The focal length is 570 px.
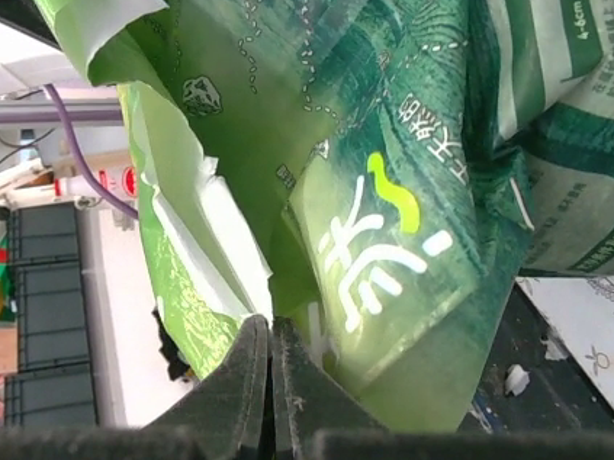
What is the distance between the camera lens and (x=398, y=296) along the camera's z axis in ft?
0.333

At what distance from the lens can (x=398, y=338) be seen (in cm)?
10.2

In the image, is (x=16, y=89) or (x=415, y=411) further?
(x=16, y=89)

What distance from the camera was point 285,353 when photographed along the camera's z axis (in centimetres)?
11.3

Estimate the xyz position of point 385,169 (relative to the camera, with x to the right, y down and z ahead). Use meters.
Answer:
(0.014, -0.011, 0.104)

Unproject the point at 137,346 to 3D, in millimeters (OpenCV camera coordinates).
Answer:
(-786, 538, 2584)

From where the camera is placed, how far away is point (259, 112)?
0.160m

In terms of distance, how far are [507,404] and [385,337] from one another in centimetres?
19.9

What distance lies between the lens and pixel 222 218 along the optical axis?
14.3cm

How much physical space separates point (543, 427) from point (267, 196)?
176 mm

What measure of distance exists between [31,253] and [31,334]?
0.487 meters

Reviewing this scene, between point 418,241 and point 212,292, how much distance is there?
0.195ft

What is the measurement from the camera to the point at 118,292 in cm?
276.5

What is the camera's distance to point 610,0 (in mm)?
101

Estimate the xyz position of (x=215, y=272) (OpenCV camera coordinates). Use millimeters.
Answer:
(-23, 11, 141)

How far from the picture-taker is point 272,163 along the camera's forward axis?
0.531 ft

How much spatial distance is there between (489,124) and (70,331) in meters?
2.749

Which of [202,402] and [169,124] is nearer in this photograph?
[202,402]

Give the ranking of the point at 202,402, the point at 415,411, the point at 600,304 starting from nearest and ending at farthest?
1. the point at 202,402
2. the point at 415,411
3. the point at 600,304

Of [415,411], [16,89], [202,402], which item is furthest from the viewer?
[16,89]

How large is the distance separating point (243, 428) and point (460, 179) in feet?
0.169

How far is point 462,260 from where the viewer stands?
94 millimetres

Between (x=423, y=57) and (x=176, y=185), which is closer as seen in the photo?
(x=423, y=57)
